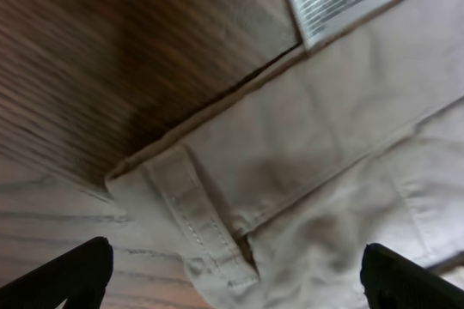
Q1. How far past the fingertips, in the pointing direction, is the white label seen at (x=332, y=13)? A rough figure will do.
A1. About 3 cm

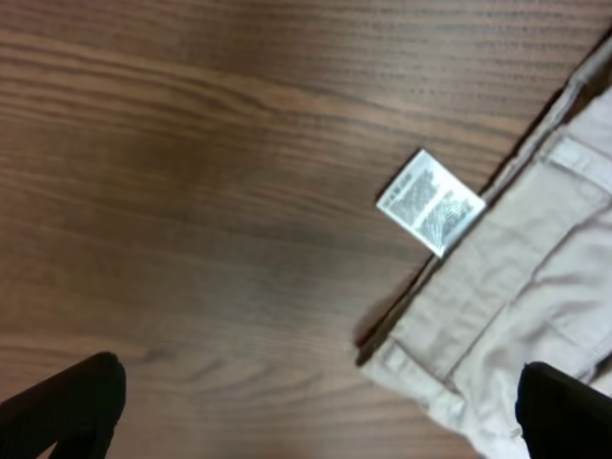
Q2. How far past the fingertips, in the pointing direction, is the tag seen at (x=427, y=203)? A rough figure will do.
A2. About 13 cm

